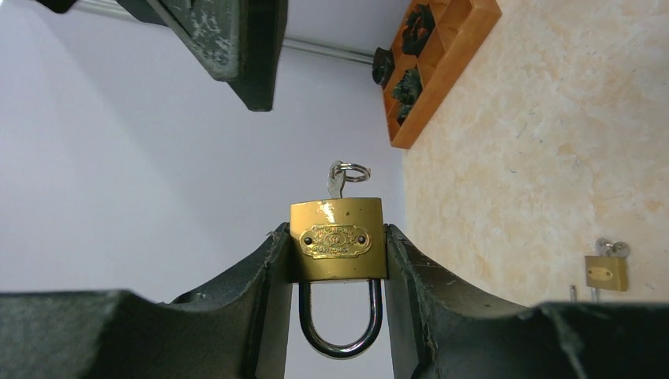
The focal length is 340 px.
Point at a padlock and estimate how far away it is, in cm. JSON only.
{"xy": [605, 268], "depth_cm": 32.3}
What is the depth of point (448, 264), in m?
0.602
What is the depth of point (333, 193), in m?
0.141
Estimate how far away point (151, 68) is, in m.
0.784
